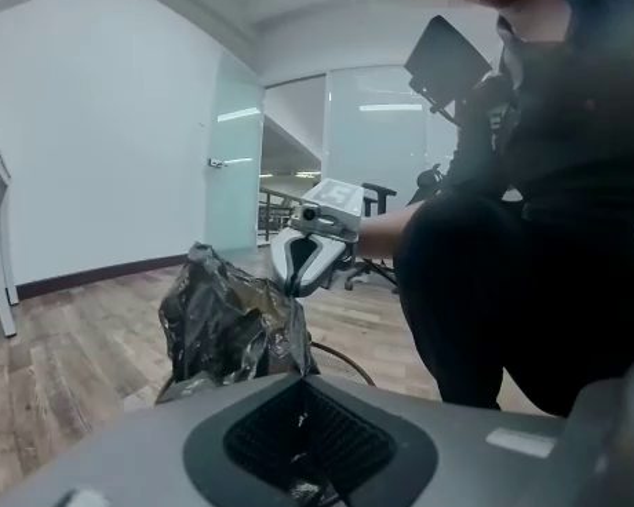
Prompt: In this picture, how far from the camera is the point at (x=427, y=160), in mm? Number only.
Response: 2116

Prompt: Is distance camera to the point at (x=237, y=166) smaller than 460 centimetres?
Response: Yes.

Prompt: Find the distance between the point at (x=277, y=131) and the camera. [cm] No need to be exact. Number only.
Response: 363

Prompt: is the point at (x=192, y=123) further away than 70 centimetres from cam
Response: Yes.

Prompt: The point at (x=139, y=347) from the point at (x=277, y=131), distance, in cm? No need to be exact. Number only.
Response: 407

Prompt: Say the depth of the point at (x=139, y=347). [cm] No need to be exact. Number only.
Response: 55

